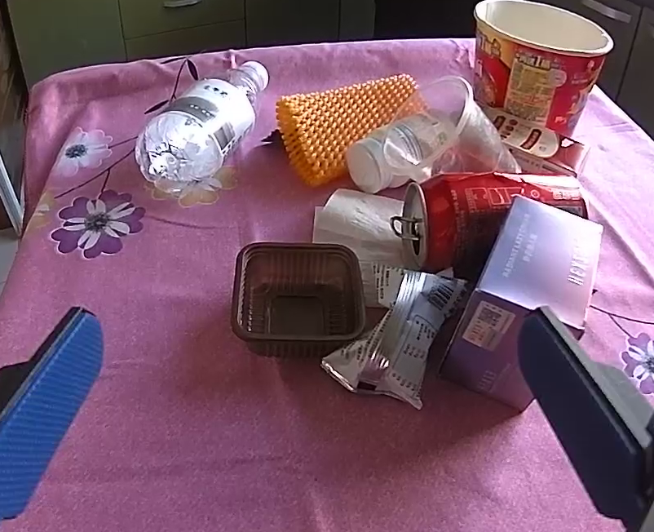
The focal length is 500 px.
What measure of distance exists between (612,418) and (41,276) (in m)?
0.329

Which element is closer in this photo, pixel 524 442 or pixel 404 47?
pixel 524 442

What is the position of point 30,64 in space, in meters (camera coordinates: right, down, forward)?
(-1.054, -0.668, 1.442)

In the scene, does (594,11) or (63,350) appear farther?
(594,11)

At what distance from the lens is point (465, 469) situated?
22.8 centimetres

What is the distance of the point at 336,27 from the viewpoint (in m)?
1.852

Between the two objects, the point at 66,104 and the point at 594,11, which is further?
the point at 594,11

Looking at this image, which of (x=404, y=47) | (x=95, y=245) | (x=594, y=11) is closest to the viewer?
(x=95, y=245)

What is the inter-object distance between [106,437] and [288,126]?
0.249 meters

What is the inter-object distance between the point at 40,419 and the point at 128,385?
0.181m

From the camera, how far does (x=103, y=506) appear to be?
8.05 inches

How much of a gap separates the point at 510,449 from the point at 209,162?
0.271 meters

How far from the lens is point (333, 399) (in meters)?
0.255

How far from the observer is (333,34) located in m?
1.864

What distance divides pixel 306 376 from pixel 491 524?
4.87 inches

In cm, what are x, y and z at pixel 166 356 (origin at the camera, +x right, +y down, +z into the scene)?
(-8.8, 5.2, 26.8)

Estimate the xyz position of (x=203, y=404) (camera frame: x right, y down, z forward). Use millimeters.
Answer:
(-63, 74, 250)

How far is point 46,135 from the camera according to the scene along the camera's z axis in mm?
423

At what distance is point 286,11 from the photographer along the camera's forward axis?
5.623 feet

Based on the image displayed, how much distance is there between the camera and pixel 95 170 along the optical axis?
1.243ft

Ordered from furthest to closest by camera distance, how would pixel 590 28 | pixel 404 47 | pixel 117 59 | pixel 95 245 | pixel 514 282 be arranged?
pixel 117 59, pixel 404 47, pixel 590 28, pixel 95 245, pixel 514 282

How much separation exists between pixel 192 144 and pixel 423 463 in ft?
0.840

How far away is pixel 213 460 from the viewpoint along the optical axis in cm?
22.8
